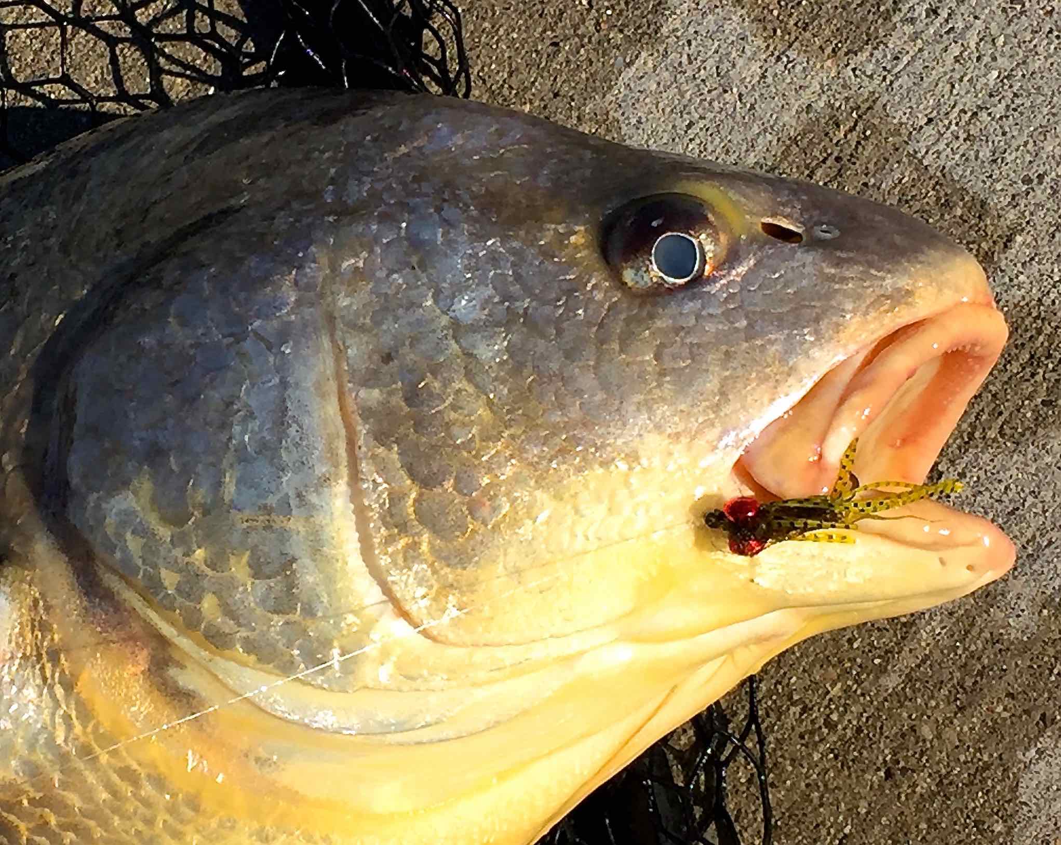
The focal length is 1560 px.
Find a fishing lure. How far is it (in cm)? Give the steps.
Pixel: (818, 510)
Edges: (708, 527), (960, 482)
Apparent size = sqrt((960 - 708)**2 + (527 - 482)**2) = 256 px
True size ~ 4.1 cm
Depth = focal length * true size / apparent size = 1560 * 4.1 / 256 = 25.0 cm
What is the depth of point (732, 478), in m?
0.253
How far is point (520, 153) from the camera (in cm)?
27.2
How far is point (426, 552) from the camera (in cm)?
25.1
